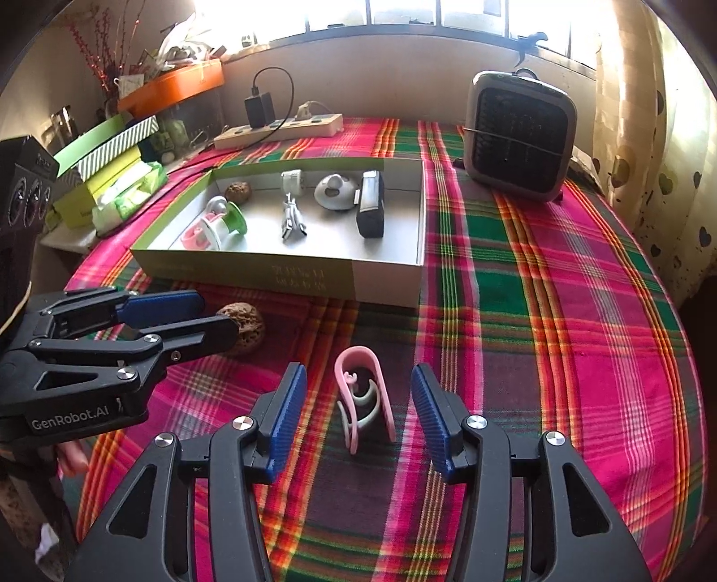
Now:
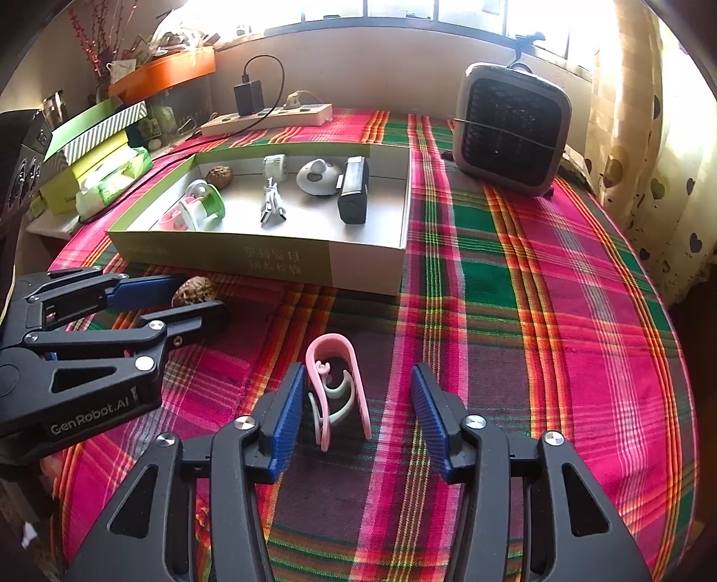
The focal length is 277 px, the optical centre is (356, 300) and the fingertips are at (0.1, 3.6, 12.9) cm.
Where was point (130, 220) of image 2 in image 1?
[152, 237]
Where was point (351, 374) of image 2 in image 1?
[376, 383]
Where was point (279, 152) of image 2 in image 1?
[296, 168]
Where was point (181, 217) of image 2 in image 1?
[203, 234]
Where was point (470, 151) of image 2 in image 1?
[480, 160]
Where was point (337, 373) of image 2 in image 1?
[363, 382]
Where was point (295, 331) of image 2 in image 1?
[323, 343]
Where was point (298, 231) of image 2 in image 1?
[320, 246]
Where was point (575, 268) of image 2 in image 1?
[584, 273]
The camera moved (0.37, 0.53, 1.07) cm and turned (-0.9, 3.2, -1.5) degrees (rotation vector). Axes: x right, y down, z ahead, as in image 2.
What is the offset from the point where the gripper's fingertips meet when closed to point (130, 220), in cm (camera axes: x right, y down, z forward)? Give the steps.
Match in image 1: (152, 237)
Lens distortion: too large to triangulate
Depth: about 18.0 cm
Right of the camera: about -20.5 cm
Down from the camera: about -7.3 cm
Offset = (right, down, depth) - fingertips = (-20.5, -7.3, 18.0) - (0.1, 3.6, 12.9) = (-20.6, -10.9, 5.1) cm
Would closing now pinch that exact spot? no
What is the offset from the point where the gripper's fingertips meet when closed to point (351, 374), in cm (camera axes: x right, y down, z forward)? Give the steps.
Match in image 1: (376, 383)
Lens distortion: small
Without the rotation = (376, 383) rotated by (0.9, -3.2, 1.5) degrees = (358, 378)
Disparity in x = 358 - 351 = 7 px, too small to triangulate
Depth: about 11.5 cm
Right of the camera = (x - centre x) * depth / focal length = (351 - 356) * 11.5 / 277 = -0.2 cm
Down from the camera = (y - centre y) * depth / focal length = (374 - 300) * 11.5 / 277 = 3.1 cm
Offset = (right, down, depth) - fingertips = (-0.2, 3.1, 11.5) - (0.1, 3.6, 12.9) = (-0.3, -0.5, -1.4) cm
Would closing now pinch that exact spot? yes
